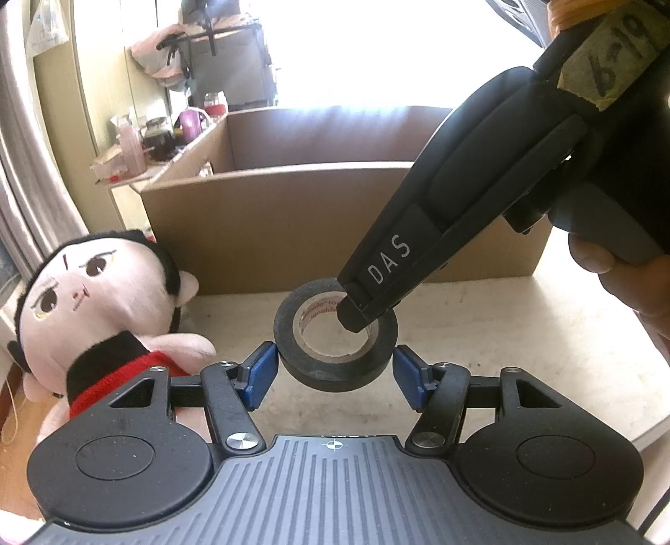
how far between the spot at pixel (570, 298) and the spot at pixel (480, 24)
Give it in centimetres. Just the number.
159.9
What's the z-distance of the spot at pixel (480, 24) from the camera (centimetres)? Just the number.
107.6
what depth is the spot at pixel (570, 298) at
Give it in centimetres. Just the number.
24.7
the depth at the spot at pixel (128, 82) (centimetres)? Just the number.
97.4
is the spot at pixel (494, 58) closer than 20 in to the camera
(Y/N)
N
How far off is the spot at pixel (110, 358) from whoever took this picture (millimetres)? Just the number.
140
